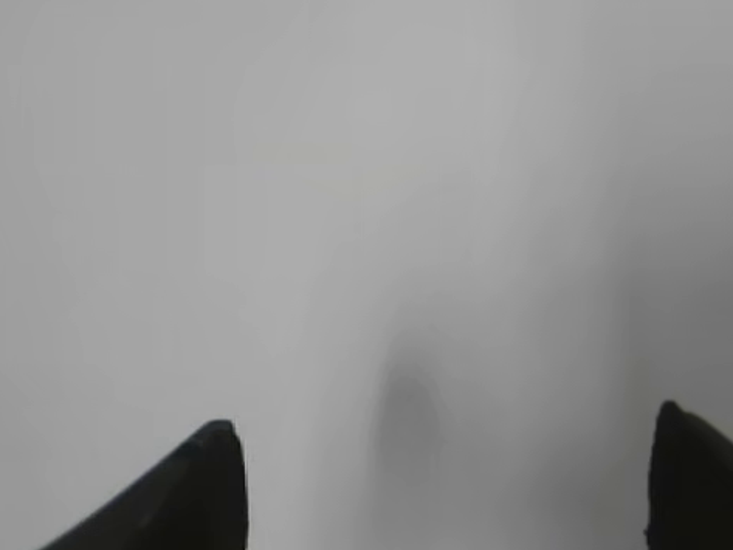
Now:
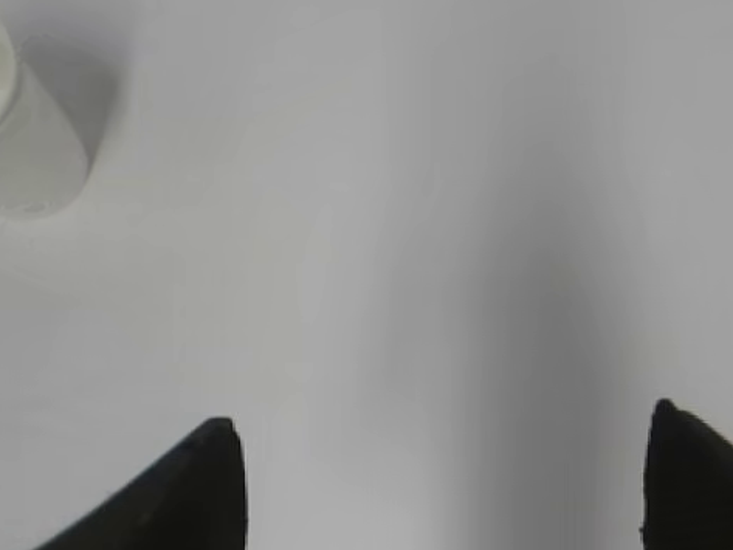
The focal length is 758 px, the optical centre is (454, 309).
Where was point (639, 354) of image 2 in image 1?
out of view
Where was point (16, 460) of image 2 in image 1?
out of view
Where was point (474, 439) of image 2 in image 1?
out of view
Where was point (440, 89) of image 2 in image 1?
[386, 532]
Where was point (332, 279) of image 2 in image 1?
out of view
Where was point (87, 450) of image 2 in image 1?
out of view
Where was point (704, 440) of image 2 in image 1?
on the gripper
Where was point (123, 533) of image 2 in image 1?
on the gripper
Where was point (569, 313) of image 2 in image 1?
out of view
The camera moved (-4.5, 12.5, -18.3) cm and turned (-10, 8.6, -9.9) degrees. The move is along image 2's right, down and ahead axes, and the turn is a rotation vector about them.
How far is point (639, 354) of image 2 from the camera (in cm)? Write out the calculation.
Match in image 1: out of view, so can't triangulate
Depth by eye ≈ 36.0 cm
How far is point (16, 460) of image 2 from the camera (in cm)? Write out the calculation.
Match in image 1: out of view, so can't triangulate
Depth by eye ≈ 33.6 cm
